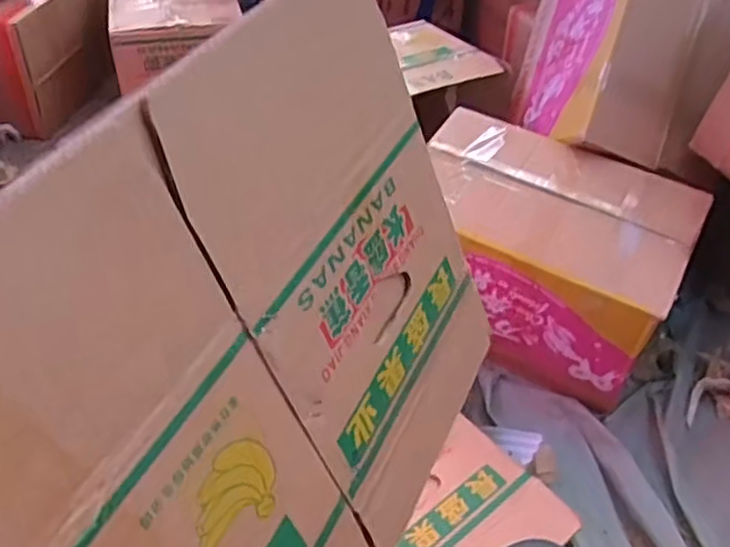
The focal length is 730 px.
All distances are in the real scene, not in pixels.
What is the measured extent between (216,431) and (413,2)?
1.757 m

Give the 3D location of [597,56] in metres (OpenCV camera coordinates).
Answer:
(0.380, -0.355, 1.199)

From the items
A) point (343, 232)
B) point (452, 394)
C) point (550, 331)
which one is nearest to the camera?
point (343, 232)

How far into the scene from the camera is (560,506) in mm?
912

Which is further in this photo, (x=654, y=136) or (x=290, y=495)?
(x=654, y=136)

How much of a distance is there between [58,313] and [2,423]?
0.056 meters

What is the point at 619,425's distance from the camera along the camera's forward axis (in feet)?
3.875

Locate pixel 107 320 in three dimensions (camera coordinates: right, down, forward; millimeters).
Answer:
(-132, 24, 368)

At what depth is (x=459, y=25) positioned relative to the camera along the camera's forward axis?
6.722 feet

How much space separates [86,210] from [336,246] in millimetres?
208

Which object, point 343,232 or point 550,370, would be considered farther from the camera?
point 550,370

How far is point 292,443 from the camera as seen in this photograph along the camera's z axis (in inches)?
19.25

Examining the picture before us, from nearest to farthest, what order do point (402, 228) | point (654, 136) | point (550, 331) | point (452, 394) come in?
1. point (402, 228)
2. point (452, 394)
3. point (550, 331)
4. point (654, 136)

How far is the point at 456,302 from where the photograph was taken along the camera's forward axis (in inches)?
26.99

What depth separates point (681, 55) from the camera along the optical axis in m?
1.243

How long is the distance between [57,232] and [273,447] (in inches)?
8.06

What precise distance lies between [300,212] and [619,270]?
700 mm

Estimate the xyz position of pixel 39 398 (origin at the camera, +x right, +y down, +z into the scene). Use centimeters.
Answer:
(-15.1, 5.8, 33.3)

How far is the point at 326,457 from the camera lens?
1.694 ft

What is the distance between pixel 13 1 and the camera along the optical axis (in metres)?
1.563

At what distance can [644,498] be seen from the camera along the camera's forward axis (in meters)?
1.065

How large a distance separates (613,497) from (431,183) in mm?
669

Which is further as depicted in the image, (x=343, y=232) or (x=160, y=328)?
(x=343, y=232)
